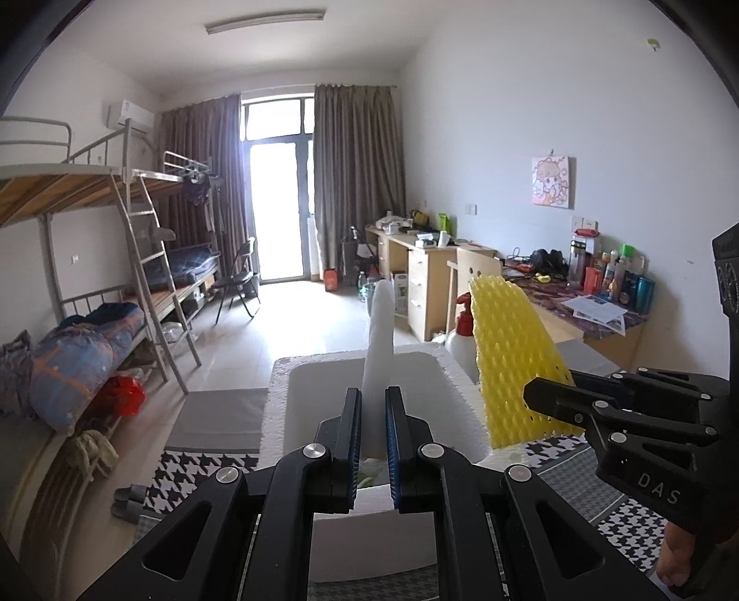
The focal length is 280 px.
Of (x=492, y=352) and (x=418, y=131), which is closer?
(x=492, y=352)

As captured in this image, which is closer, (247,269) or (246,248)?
(246,248)

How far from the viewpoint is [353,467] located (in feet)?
0.243

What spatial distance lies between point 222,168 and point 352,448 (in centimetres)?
386.0

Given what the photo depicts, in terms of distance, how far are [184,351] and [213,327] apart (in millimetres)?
480

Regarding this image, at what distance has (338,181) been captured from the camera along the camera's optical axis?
3289 millimetres

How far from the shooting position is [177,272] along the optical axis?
2.434m

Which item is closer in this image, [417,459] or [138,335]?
[417,459]

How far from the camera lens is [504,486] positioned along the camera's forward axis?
6.1cm

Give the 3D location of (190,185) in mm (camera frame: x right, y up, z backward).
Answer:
(-1719, 1295, -2076)

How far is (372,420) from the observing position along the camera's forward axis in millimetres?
110

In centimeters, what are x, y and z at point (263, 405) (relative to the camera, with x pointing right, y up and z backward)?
(-18.1, -13.9, -43.8)

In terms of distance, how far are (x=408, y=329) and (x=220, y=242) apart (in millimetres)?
2568

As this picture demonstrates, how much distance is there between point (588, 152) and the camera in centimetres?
90.4

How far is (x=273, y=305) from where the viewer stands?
296.5 cm

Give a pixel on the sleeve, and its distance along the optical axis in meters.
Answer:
(513, 365), 0.144 meters

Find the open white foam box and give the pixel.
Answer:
[282,407]

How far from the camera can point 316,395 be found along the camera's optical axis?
10.60 inches

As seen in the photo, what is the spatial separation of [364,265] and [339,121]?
1.962 meters

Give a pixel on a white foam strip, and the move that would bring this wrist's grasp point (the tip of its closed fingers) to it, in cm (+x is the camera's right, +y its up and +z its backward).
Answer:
(380, 342), offset (0.5, 2.4, -2.0)
